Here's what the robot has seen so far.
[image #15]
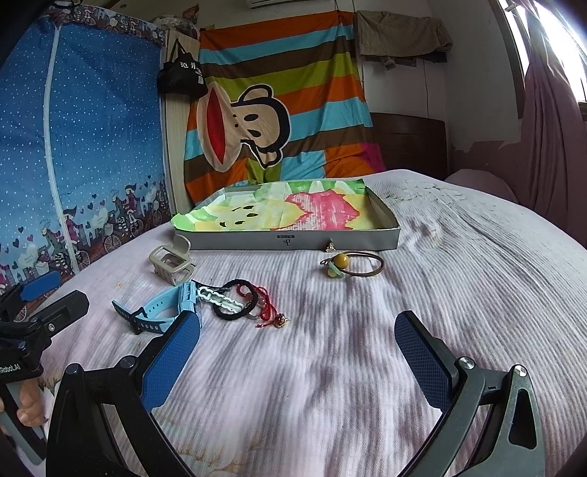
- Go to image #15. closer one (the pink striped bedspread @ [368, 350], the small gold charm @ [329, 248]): The pink striped bedspread.
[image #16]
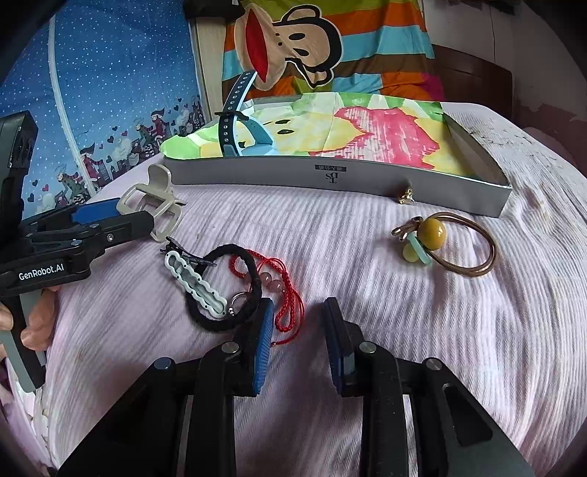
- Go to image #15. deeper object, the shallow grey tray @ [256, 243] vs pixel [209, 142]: Pixel [209, 142].
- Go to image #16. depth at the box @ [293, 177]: 0.6 ft.
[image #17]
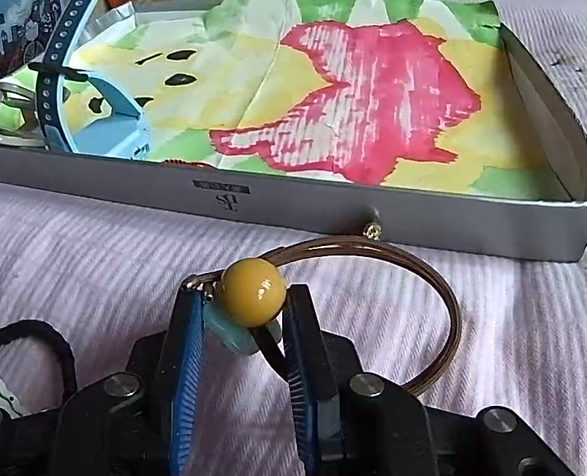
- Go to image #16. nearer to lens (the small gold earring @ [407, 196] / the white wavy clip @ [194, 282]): The white wavy clip.
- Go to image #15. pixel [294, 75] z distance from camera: 4.6 ft.
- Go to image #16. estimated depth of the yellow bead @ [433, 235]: 0.4 ft.
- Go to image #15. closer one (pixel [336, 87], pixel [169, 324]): Pixel [169, 324].
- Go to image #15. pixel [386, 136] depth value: 4.9 ft.
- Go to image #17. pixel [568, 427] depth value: 0.4 ft.
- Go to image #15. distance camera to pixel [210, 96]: 4.4 ft.
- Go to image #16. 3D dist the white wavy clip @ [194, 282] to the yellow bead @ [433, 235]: 0.5 ft.
